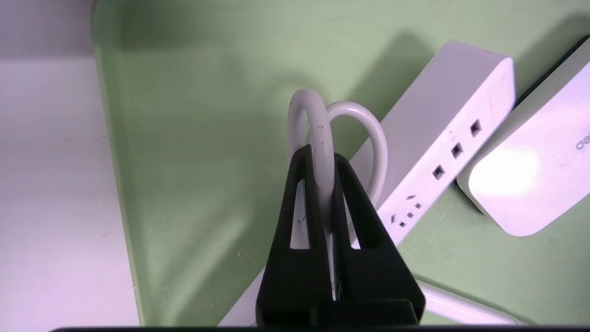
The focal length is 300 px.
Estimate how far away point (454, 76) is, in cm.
13.8
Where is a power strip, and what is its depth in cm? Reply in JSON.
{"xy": [451, 109], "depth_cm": 13.3}
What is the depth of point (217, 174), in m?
0.182
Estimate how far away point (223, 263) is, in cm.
19.1
